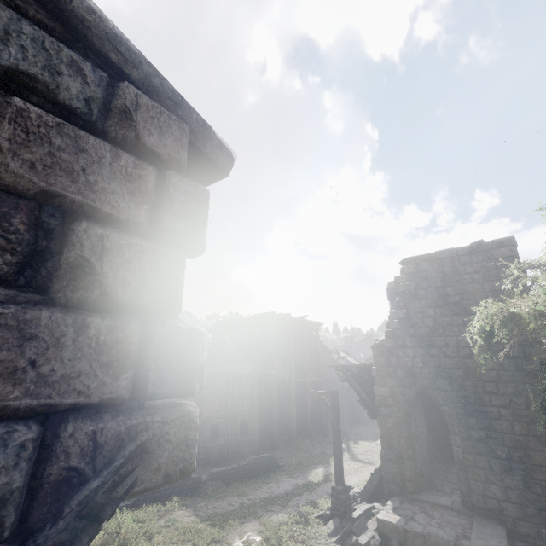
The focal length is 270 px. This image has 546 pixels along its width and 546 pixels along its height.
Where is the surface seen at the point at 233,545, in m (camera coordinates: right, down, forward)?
(-1.25, 8.60, 8.61)

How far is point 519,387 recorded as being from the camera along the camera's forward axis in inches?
376

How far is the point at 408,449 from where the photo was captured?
11.2 meters

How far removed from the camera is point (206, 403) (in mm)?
17641

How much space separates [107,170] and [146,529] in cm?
1212

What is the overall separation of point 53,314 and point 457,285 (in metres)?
13.5

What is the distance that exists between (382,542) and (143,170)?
1280cm

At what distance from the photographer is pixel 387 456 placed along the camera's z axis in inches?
453

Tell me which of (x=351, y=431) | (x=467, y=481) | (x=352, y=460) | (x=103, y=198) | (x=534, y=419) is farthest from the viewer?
(x=351, y=431)

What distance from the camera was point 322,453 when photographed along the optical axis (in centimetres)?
1888

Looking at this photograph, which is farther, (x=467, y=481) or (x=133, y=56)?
(x=467, y=481)

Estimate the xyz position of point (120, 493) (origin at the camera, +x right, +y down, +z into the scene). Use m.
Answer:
(-0.63, 0.91, 1.13)

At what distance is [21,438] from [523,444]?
13472mm

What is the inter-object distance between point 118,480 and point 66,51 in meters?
1.98

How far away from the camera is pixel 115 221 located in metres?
1.35

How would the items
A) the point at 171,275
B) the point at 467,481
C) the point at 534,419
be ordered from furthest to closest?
1. the point at 467,481
2. the point at 534,419
3. the point at 171,275

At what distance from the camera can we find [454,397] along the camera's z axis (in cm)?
1062

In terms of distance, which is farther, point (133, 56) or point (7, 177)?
point (133, 56)

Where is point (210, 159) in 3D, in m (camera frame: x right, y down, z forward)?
(-0.44, -0.81, 1.94)

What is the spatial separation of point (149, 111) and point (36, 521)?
191 centimetres

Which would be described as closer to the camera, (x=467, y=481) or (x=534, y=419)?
(x=534, y=419)

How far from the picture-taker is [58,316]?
1091 millimetres

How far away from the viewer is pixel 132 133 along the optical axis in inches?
57.8
